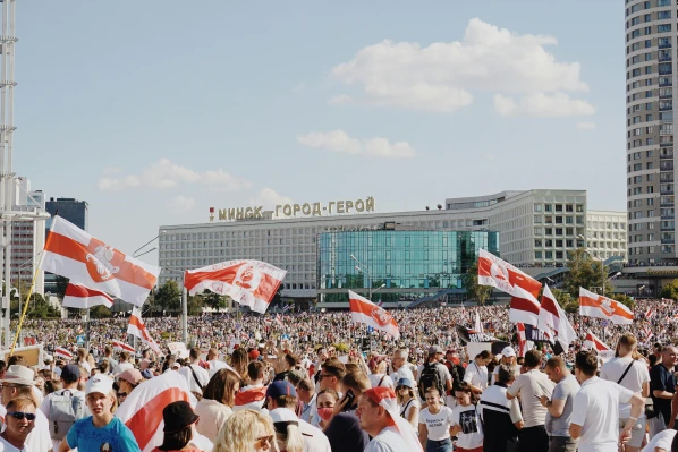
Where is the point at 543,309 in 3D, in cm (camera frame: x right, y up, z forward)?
(424, -174, 2058)

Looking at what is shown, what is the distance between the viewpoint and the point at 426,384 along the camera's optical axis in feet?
34.9

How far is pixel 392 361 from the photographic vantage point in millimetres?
12402

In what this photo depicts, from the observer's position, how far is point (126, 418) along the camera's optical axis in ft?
24.1

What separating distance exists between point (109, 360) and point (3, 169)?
32.2 ft

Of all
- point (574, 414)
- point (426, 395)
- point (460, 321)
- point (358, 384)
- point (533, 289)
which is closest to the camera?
point (358, 384)

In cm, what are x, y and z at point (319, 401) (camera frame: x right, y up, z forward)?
(-16, -143, 802)

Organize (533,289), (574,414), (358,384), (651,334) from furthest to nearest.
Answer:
1. (651,334)
2. (533,289)
3. (574,414)
4. (358,384)

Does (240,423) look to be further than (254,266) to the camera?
No

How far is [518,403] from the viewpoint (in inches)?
410

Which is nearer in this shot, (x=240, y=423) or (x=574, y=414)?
(x=240, y=423)

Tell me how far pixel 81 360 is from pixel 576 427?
8.33m

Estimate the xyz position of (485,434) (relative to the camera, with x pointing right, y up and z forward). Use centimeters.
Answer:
(153, -218, 1034)

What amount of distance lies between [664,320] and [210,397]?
175 ft

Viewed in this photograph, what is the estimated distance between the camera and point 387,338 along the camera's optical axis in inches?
1842

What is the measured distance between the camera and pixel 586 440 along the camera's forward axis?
868cm

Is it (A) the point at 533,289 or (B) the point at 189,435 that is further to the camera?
(A) the point at 533,289

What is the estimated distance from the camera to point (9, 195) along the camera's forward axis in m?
24.1

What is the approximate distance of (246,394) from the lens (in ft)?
28.9

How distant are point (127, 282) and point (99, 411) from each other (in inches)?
419

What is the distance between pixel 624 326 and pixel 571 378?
46738mm

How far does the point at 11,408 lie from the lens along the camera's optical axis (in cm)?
606

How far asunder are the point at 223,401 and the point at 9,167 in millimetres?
18809
